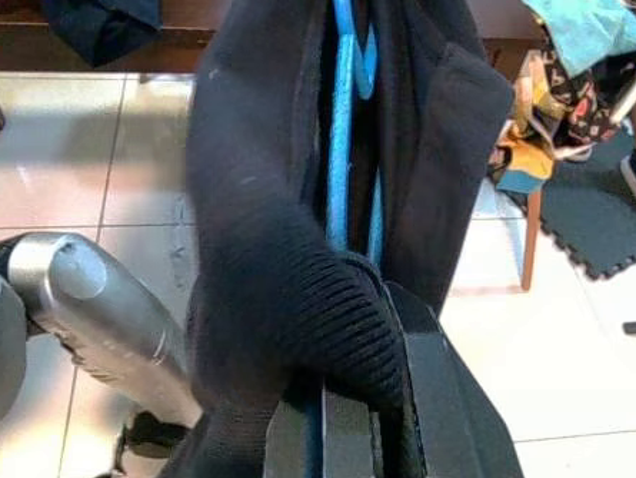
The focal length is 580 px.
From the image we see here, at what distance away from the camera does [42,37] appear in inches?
27.73

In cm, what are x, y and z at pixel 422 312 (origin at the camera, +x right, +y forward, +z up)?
(1.5, 8.2, -1.0)

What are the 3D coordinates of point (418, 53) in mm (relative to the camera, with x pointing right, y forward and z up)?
(23, 132, 43)

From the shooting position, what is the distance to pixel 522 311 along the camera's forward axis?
1131 mm

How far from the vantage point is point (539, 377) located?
3.440 feet

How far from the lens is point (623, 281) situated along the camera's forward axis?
47.39 inches

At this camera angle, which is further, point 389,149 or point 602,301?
point 602,301

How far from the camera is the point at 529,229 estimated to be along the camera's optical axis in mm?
1092

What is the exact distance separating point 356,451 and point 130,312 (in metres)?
0.514

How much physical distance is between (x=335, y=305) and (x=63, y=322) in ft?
1.569

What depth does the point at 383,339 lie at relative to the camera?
0.074 m

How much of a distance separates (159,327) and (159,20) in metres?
0.362

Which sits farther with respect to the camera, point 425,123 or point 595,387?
point 595,387

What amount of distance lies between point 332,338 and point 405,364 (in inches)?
0.40

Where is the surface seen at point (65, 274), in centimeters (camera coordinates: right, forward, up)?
(-21.2, 48.6, -2.9)

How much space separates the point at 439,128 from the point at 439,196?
0.015m

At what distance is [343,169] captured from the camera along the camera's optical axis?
4.84 inches

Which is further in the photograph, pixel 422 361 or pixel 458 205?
pixel 458 205

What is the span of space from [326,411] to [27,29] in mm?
775

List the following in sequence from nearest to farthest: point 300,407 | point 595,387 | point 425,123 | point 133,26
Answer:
point 300,407 < point 425,123 < point 133,26 < point 595,387

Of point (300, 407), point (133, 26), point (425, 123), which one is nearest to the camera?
point (300, 407)

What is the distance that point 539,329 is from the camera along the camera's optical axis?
1110mm

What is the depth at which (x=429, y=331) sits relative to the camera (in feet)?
0.264
